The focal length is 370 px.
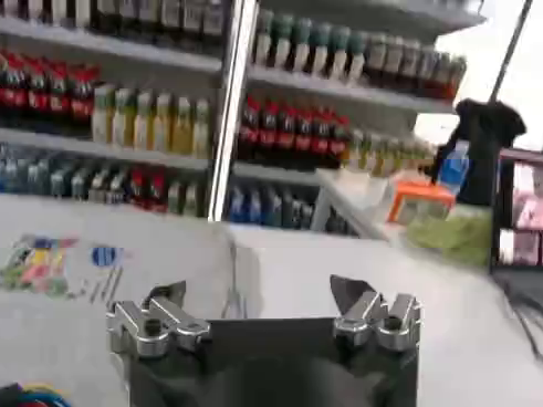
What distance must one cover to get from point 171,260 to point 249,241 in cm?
15.3

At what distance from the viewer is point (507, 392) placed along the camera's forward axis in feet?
1.331

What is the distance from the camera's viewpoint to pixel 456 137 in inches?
51.03

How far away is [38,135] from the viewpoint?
123.2cm

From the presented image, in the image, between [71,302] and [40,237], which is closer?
[71,302]

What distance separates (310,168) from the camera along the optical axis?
1.493 meters

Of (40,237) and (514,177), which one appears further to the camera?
(514,177)

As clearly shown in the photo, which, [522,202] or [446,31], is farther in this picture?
[446,31]

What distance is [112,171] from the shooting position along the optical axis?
4.891ft

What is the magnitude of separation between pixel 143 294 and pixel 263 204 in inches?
43.90

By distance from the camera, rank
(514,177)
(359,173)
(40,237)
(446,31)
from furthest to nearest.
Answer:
(446,31) → (359,173) → (514,177) → (40,237)

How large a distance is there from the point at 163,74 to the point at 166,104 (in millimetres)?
351

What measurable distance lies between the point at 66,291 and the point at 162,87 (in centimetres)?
137.2

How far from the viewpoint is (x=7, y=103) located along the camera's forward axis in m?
1.204

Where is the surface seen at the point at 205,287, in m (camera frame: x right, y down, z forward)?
(-0.087, 0.109, 0.472)

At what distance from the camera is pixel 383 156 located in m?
1.524

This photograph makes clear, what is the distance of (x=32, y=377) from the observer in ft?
0.957

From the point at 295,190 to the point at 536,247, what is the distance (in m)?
1.038

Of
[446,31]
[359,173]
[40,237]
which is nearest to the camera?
[40,237]

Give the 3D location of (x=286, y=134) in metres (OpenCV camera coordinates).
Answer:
(0.058, -0.266, 1.428)

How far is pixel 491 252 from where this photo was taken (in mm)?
699

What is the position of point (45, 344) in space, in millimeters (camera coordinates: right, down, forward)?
(-213, 133, 328)

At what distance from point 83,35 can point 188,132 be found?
1.518ft
